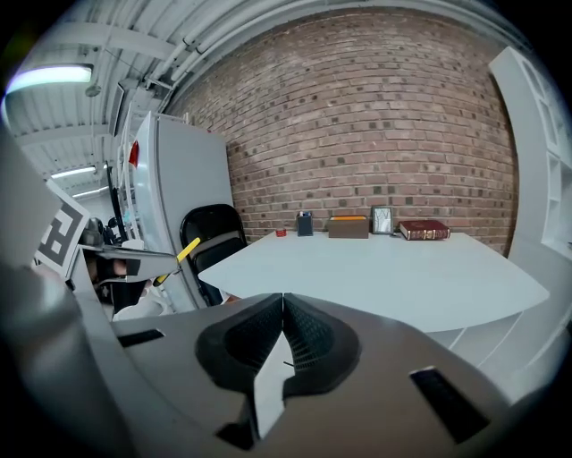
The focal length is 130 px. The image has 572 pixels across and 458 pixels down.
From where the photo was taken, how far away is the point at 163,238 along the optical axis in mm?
547

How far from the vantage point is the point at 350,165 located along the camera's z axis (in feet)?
2.153

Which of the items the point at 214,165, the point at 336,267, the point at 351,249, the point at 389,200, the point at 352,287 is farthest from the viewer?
the point at 214,165

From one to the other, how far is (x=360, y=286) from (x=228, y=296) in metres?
0.504

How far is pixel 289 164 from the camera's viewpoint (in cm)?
79.8

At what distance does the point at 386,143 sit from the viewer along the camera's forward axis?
544 mm

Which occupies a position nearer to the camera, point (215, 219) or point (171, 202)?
point (171, 202)

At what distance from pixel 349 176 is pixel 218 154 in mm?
858

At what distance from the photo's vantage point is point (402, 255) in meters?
0.397

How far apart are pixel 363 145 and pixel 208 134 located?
95.0cm

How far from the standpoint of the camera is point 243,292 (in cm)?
33.9

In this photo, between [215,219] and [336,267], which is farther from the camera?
[215,219]

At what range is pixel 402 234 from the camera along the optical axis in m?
0.568

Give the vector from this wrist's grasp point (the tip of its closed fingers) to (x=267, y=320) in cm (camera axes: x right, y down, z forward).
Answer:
(-0.5, 1.3, -2.3)

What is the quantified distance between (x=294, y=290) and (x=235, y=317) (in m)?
0.297

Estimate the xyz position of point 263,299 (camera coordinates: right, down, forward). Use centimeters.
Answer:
(-1.7, 5.4, 9.4)

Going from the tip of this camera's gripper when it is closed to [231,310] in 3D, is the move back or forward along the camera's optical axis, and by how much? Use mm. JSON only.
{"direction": "back", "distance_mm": 35}

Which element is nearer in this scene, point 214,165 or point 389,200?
point 389,200

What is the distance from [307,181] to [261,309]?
790 mm

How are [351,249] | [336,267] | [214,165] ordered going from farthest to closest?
[214,165] → [351,249] → [336,267]

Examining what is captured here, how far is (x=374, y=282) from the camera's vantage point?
1.015 feet

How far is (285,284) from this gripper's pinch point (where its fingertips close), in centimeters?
27.7

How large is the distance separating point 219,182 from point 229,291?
2.477 feet

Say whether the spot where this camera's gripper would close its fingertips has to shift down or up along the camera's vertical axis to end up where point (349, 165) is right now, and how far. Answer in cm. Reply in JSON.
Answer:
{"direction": "up", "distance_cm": 38.5}

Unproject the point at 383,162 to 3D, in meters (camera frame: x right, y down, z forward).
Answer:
(0.517, -0.340, 0.579)

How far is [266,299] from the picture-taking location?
0.094m

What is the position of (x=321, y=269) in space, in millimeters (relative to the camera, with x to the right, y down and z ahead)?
(115, 137, 415)
